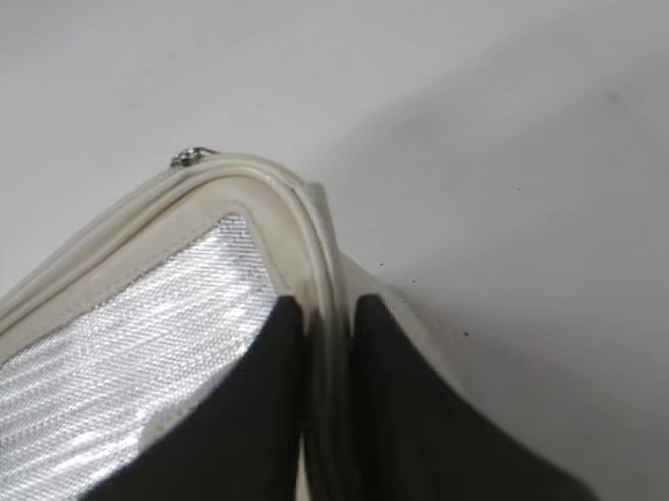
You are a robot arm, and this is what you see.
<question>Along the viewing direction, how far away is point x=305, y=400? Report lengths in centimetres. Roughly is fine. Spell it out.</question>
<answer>Eleven centimetres.</answer>
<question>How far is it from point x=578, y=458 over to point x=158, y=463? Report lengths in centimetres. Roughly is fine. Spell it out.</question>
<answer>Eighteen centimetres.</answer>
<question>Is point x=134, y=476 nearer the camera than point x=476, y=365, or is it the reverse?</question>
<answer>Point x=134, y=476.</answer>
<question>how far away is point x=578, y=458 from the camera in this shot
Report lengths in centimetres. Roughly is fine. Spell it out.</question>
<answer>Twenty centimetres.</answer>
